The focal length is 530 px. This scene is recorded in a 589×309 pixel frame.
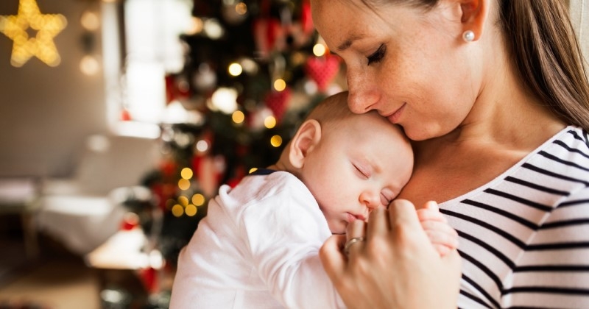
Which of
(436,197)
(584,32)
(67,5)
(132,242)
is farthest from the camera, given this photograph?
(67,5)

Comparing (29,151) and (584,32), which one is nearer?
(584,32)

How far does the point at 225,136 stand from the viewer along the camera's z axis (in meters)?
2.82

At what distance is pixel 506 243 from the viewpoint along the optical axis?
2.78 feet

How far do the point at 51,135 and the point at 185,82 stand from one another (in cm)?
475

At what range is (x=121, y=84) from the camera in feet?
22.5

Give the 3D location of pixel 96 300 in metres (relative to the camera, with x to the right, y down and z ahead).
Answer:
(-1.61, 1.19, 4.28)

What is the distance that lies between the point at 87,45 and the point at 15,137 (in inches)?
62.3

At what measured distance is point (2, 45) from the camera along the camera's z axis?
6.72 m

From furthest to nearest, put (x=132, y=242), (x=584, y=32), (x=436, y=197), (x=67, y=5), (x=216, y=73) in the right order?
(x=67, y=5) → (x=132, y=242) → (x=216, y=73) → (x=584, y=32) → (x=436, y=197)

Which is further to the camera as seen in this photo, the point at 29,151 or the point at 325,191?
the point at 29,151

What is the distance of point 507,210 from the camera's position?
0.88 m

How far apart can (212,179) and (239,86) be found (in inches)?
21.2

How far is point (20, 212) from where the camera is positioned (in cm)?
553

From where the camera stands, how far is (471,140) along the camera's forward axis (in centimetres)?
108

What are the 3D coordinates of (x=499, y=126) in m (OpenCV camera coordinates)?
(0.41, -0.06, 1.05)

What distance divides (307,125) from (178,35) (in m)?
2.02

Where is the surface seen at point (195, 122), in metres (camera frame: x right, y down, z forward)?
(-0.56, -0.18, 2.99)

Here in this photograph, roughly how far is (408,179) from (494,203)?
10.5 inches

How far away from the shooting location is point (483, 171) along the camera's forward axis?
97cm

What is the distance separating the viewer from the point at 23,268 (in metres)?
5.10

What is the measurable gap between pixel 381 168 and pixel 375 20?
0.32 metres

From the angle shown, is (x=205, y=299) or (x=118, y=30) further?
(x=118, y=30)
